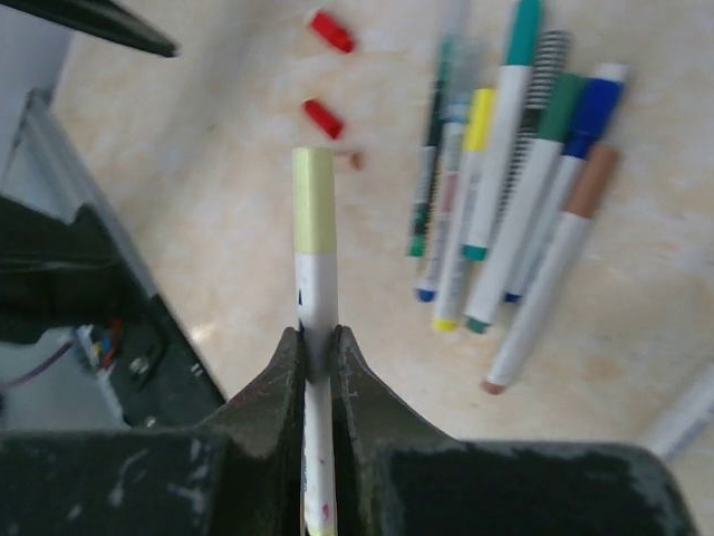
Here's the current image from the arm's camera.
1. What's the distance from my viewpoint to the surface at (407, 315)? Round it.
27 cm
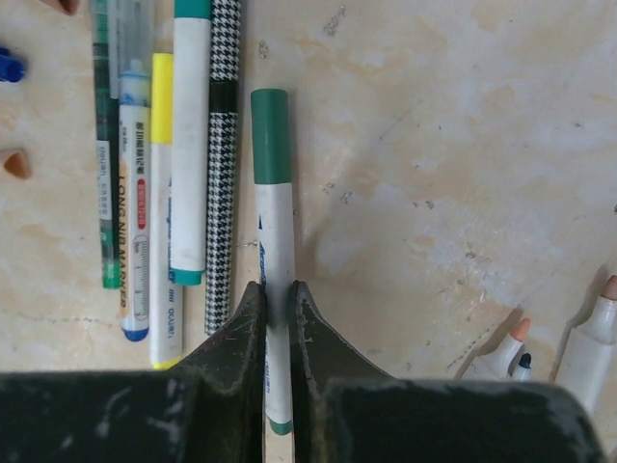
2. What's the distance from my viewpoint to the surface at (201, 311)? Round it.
17 cm
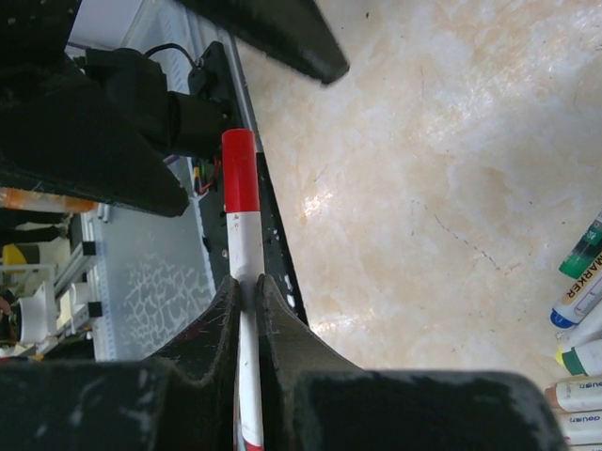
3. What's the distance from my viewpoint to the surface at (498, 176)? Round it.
24 cm
